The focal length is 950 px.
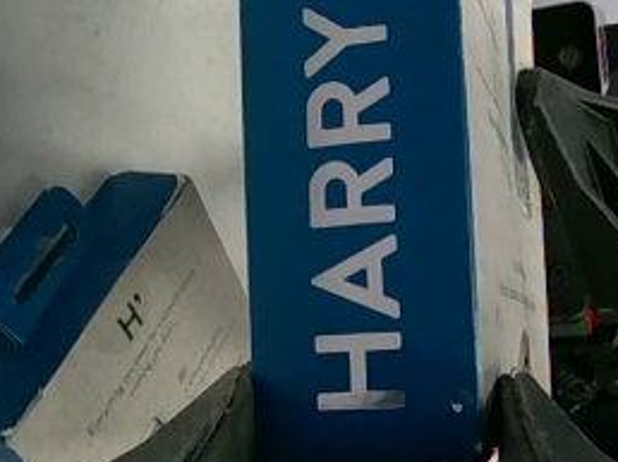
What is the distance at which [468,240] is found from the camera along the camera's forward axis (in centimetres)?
13.3

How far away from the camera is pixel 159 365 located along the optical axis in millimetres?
319

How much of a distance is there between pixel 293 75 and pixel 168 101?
244mm

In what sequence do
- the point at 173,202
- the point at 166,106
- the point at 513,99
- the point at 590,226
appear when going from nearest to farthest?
the point at 513,99, the point at 590,226, the point at 173,202, the point at 166,106

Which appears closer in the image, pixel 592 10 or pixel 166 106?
pixel 592 10

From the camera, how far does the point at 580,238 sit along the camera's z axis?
24.6 cm

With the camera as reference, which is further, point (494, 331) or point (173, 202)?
point (173, 202)

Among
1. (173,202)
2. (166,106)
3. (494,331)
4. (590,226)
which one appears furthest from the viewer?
(166,106)

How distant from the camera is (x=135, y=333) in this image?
308 mm

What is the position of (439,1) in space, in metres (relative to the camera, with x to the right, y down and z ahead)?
(0.019, -0.034, 0.138)

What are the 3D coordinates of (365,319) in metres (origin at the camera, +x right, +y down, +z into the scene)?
(0.008, 0.013, 0.135)

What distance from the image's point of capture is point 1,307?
28.4 centimetres

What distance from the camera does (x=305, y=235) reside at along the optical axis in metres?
0.14

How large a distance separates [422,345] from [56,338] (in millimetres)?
178

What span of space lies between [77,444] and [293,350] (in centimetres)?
16.7

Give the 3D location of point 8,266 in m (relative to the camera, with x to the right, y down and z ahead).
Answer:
(-0.088, 0.011, 0.289)

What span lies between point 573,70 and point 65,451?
0.22 meters

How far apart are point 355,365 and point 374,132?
34mm

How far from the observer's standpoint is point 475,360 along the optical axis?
0.13m

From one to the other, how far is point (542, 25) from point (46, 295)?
20.5cm

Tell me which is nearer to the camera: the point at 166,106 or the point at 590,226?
the point at 590,226

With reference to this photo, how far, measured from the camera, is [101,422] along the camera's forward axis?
29.3 centimetres

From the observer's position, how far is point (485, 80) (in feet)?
0.52
